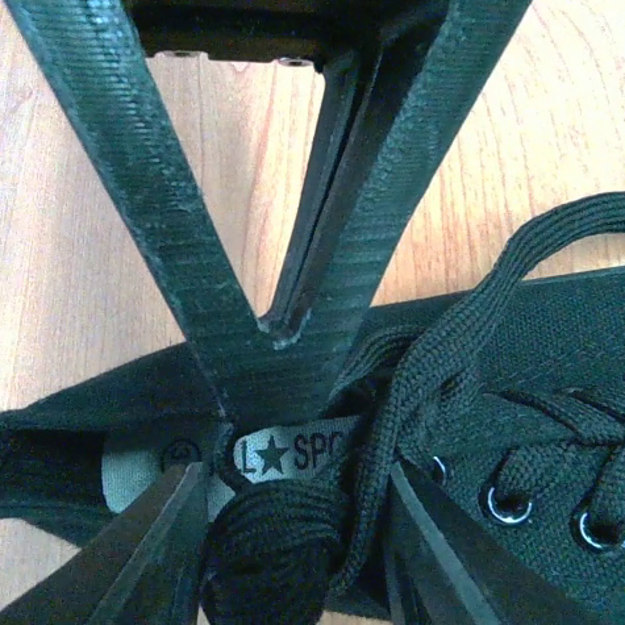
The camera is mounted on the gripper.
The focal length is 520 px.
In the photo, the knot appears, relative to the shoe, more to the left.
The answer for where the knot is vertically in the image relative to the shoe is down.
